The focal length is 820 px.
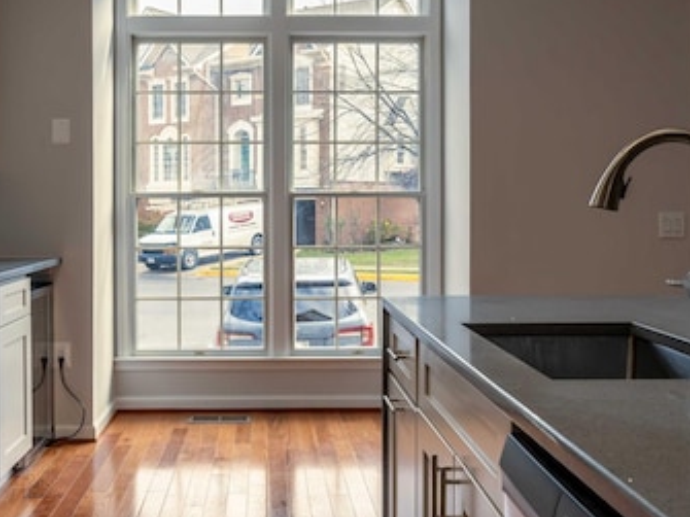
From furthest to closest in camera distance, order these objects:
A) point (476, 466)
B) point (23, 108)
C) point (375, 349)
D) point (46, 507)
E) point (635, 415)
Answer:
point (375, 349) → point (23, 108) → point (46, 507) → point (476, 466) → point (635, 415)

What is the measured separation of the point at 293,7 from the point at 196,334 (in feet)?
6.30

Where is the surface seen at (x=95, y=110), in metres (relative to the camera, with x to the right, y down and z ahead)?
(-1.23, -0.73, 3.91)

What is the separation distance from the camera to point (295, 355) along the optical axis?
4.62m

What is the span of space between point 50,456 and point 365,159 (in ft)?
7.46

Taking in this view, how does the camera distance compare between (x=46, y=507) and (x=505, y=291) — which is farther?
(x=505, y=291)

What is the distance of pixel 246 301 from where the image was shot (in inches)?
181

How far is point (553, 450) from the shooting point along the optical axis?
3.36ft

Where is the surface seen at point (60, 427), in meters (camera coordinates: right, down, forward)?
(-1.38, 0.82, 3.90)

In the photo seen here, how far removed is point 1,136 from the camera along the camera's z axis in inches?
151

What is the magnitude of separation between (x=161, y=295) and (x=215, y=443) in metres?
1.01

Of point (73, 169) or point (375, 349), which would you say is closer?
point (73, 169)

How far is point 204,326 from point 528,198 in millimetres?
1878

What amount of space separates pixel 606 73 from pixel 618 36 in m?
0.19

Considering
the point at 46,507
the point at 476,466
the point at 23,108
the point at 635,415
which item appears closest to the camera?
the point at 635,415

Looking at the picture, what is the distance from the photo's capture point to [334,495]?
3272 mm

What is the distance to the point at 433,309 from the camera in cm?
214

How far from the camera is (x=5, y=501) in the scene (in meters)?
3.11

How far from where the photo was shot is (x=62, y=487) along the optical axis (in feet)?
10.8

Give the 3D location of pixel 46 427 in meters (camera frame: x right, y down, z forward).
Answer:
(-1.43, 0.81, 3.85)

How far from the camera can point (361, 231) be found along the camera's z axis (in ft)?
15.3

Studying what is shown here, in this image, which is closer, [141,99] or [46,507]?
[46,507]

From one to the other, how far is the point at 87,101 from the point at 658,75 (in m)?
2.80
